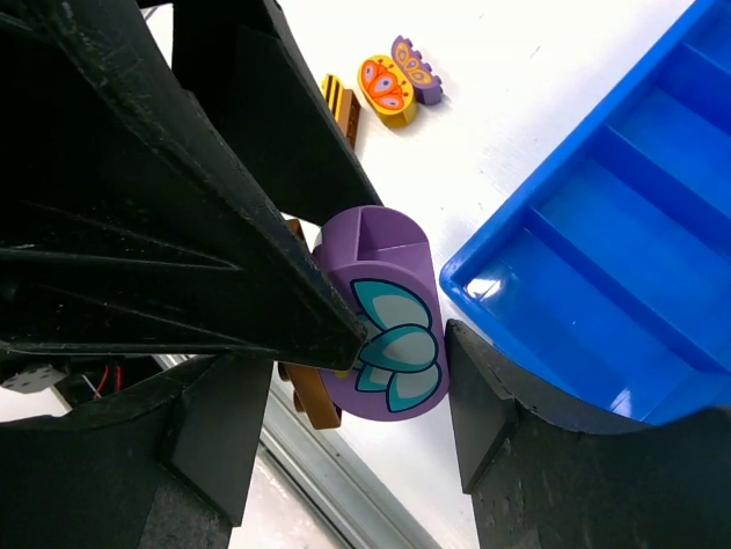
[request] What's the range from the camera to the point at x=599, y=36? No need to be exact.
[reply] Somewhere near 0.40 m.
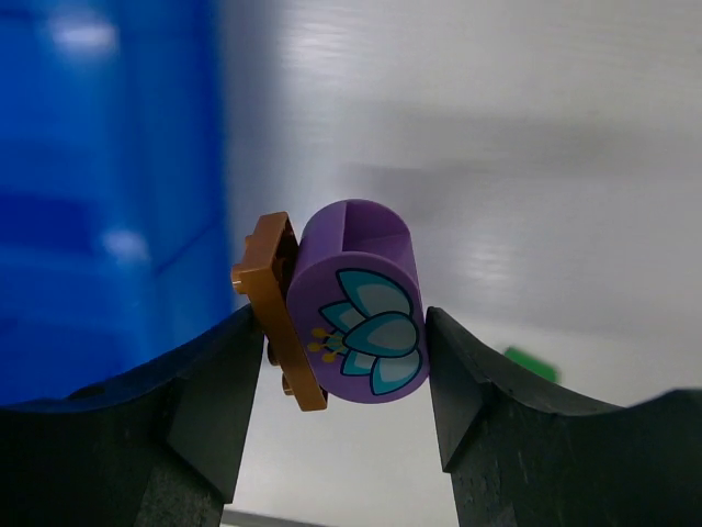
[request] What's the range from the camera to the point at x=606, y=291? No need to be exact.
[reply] Somewhere near 0.21 m.
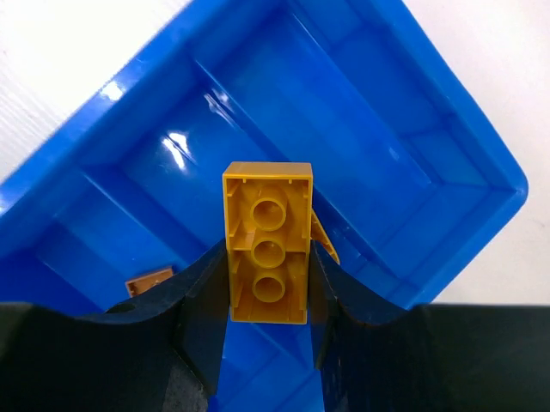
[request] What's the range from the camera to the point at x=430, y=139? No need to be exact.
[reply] Somewhere near 0.22 m.
